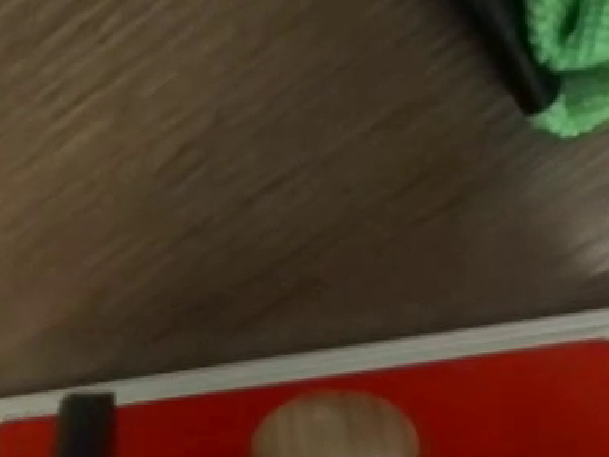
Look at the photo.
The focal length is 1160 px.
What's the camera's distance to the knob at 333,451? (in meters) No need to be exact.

Around 0.16 m.

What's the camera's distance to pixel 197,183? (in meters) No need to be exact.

Around 0.20 m.

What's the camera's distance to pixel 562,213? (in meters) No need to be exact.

Around 0.21 m.

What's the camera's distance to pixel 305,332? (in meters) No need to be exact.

Around 0.22 m.

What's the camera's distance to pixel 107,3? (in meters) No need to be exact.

Around 0.19 m.

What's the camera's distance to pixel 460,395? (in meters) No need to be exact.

Around 0.20 m.

